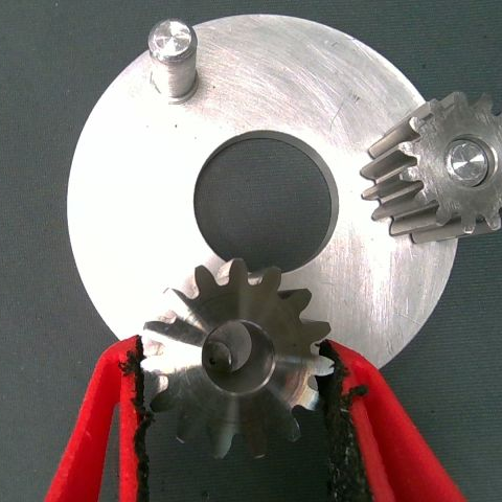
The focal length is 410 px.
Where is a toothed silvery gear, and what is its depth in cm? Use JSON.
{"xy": [234, 360], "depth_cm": 9.0}
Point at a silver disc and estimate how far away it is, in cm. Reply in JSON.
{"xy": [293, 81], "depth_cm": 14.0}
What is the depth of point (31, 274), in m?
0.140
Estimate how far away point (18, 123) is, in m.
0.144
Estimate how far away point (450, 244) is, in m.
0.136
